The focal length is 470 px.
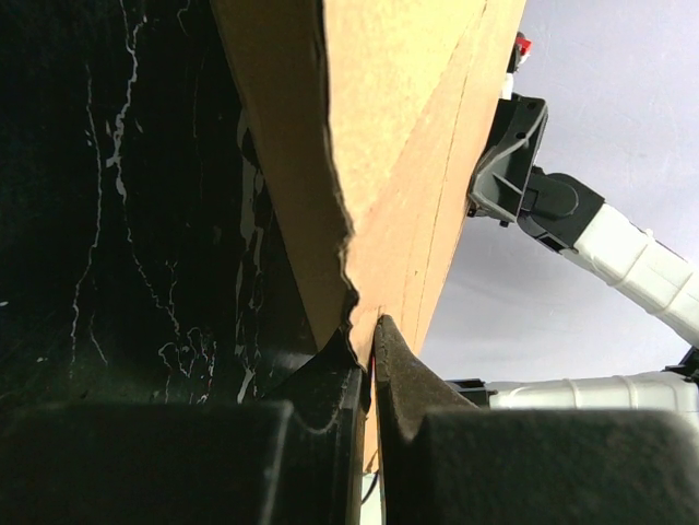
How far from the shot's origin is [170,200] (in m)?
0.111

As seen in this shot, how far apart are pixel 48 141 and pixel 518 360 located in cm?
75.1

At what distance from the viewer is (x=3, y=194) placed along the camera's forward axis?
0.069 m

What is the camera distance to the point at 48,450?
33 mm

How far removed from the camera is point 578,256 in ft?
1.472

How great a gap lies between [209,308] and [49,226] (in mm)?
65

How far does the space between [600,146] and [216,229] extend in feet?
2.102

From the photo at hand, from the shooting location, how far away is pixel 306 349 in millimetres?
273

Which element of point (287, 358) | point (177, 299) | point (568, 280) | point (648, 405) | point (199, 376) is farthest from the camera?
point (568, 280)

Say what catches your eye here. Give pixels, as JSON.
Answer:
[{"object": "thin cardboard", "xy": [402, 109]}]

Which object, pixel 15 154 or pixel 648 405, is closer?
pixel 15 154

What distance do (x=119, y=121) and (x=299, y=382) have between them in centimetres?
5.9

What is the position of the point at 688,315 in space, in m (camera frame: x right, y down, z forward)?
(0.322, 0.050, 0.426)

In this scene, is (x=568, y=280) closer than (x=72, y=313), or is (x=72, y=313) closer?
(x=72, y=313)

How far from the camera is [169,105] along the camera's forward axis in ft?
0.338

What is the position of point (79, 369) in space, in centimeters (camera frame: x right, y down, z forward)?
(-5.1, 2.0, 9.2)

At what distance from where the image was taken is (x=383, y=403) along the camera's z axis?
8.0 centimetres

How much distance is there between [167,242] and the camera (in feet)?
0.370
